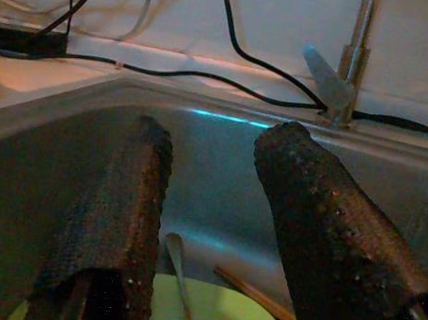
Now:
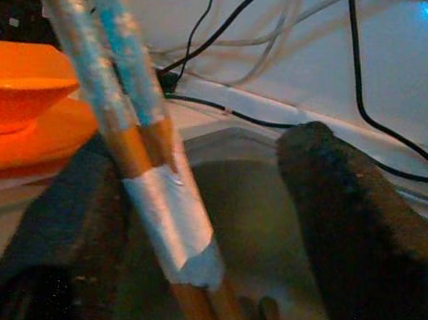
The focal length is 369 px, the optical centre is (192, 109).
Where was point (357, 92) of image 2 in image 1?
[229, 29]
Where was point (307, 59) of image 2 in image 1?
[189, 5]
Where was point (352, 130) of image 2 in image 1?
[234, 69]
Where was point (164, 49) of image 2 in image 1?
[47, 8]
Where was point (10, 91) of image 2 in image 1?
out of view
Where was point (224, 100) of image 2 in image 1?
[115, 55]
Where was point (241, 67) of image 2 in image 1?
[128, 20]
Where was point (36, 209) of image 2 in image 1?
on the gripper
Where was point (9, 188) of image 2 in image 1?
out of view
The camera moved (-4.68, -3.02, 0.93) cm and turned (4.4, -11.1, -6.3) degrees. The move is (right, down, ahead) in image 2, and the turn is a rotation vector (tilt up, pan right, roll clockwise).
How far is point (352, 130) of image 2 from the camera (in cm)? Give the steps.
Match in image 1: (234, 69)
Lens distortion: small
Without the rotation = (234, 69) rotated by (-4.4, 11.1, 6.3) degrees = (311, 105)
Disparity in x = 311 − 352 = -41 px
Pixels from centre = 311 − 192 = 119 px
Depth = (focal length × move right − pixels from centre × move ahead) ÷ disparity = (369 × (-4.68) − 119 × 0.93) ÷ (-41) = (-1726.92 − 110.67) ÷ (-41) = -1837.59 ÷ (-41) = 44.8 cm
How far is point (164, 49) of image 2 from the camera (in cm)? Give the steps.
Match in image 1: (47, 8)
Lens distortion: small
Without the rotation = (47, 8) rotated by (-4.4, 11.1, 6.3) degrees = (136, 32)
Disparity in x = 136 − 164 = -28 px
Pixels from centre = 136 − 192 = -56 px
Depth = (focal length × move right − pixels from centre × move ahead) ÷ disparity = (369 × (-4.68) − (-56) × 0.93) ÷ (-28) = (-1726.92 − (-52.08)) ÷ (-28) = -1674.84 ÷ (-28) = 59.8 cm
